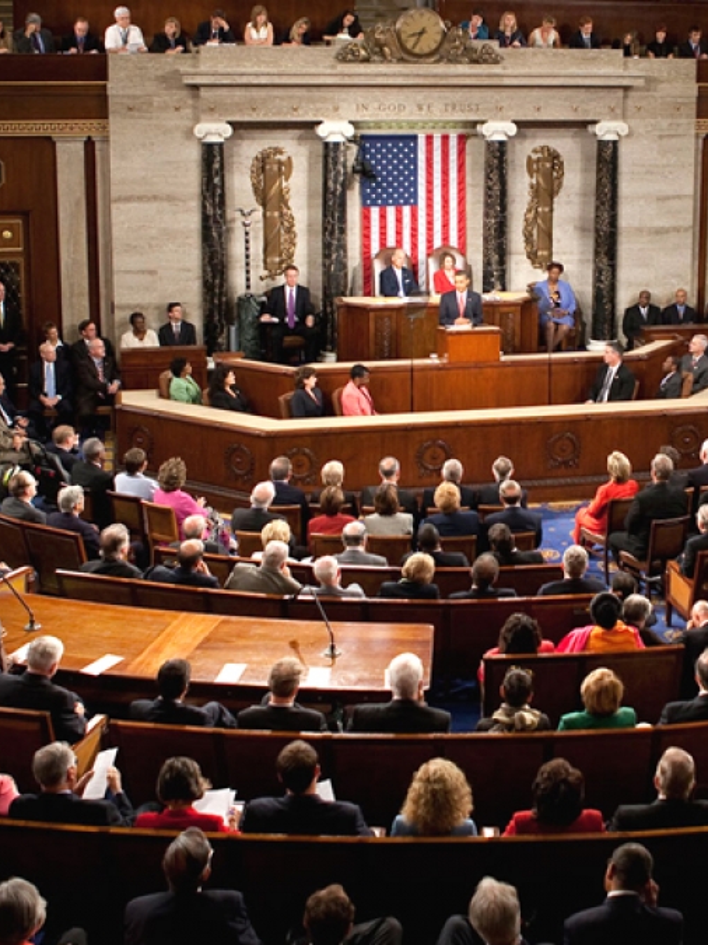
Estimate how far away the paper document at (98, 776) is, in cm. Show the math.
Endpoints: (102, 750), (102, 799)
Physical size ≈ 19.5 cm
Apparent size = 799 - 750 = 49 px
Focal length ≈ 1570 px
Depth = focal length · physical size / apparent size = 1570 · 19.5 / 49 = 624.8 cm
